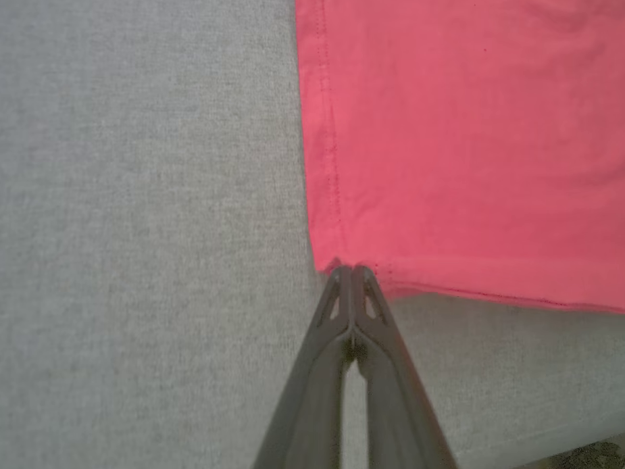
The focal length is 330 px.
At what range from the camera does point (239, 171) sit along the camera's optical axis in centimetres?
16.8

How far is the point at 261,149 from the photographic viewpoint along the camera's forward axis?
0.567 feet

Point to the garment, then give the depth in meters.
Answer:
(527, 144), 0.192 meters

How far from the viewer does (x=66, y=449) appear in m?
0.14

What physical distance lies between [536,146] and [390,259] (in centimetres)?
12.9

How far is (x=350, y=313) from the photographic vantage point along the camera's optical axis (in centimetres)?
8.5

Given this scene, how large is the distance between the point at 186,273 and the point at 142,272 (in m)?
0.02

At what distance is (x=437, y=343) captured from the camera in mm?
161

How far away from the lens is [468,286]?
14.7cm

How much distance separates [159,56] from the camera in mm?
184

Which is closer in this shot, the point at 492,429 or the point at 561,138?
the point at 492,429

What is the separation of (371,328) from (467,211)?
0.12 meters

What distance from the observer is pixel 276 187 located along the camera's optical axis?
16.8 centimetres

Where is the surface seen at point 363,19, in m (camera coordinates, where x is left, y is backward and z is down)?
(-0.031, -0.199, -0.129)

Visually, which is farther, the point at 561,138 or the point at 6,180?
the point at 561,138

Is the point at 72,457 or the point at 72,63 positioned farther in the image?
the point at 72,63

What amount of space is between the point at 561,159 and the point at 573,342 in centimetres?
11.3

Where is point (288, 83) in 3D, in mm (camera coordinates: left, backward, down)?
(12, -186, -83)
